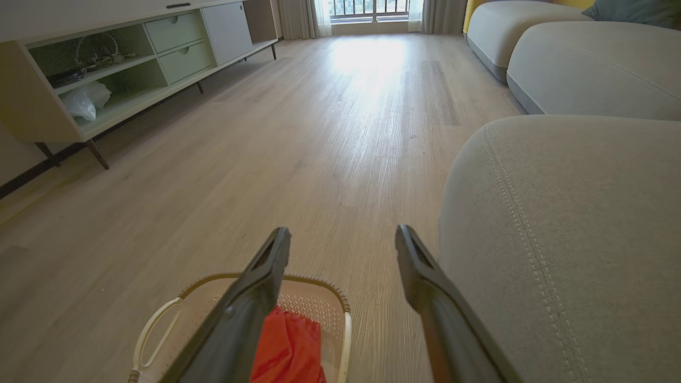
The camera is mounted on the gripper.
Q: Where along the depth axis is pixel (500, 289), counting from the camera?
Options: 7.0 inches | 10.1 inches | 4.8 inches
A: 10.1 inches
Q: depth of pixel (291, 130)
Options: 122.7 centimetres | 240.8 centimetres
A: 122.7 centimetres
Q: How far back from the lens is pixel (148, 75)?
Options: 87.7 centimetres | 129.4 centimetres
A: 129.4 centimetres
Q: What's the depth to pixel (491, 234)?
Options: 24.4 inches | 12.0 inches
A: 12.0 inches
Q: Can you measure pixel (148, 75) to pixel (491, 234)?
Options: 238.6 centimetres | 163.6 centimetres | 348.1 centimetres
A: 163.6 centimetres
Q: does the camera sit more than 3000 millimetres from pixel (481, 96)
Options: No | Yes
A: No
